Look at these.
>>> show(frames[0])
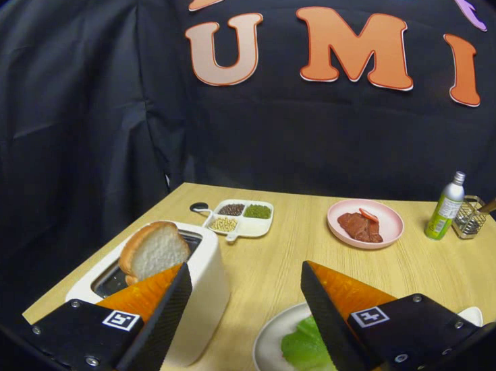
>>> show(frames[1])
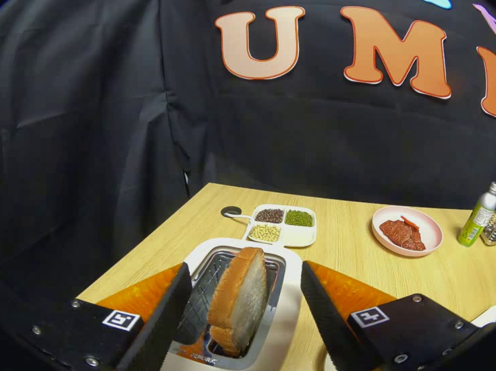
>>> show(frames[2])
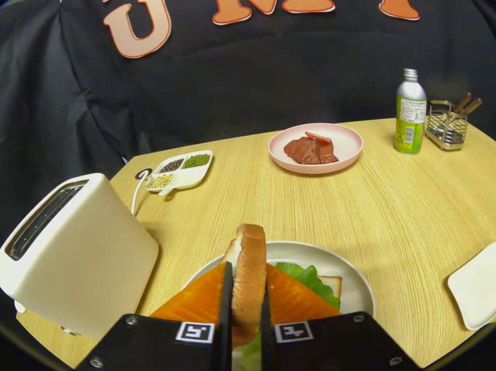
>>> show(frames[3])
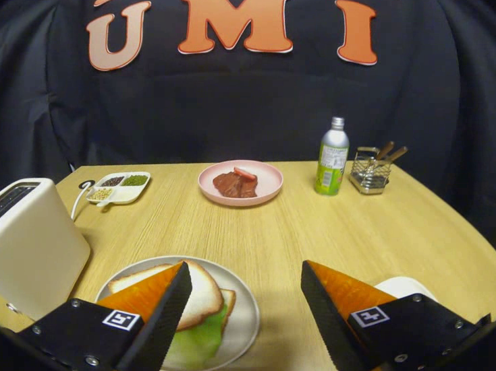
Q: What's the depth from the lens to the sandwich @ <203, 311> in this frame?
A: Depth: 199 millimeters.
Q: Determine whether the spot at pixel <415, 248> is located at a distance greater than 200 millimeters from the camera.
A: Yep.
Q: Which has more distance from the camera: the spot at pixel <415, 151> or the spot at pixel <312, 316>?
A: It would be the spot at pixel <415, 151>.
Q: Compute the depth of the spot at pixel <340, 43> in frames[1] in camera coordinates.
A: About 498 millimeters.
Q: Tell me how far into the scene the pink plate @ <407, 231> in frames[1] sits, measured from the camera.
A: Somewhere near 417 millimeters.
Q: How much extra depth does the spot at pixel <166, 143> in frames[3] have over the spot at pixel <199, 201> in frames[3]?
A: 299 millimeters behind.
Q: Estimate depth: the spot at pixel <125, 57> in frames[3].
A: The spot at pixel <125, 57> in frames[3] sits about 594 millimeters away.
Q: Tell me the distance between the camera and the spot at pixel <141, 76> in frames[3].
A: Around 647 millimeters.
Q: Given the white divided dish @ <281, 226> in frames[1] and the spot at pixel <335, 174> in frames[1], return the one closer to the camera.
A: That would be the white divided dish @ <281, 226> in frames[1].
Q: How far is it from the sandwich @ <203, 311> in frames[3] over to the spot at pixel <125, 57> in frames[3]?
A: Looks like 905 millimeters.
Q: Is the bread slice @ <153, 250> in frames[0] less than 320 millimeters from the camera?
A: Yep.
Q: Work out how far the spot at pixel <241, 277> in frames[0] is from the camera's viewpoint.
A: I'd estimate 396 millimeters.
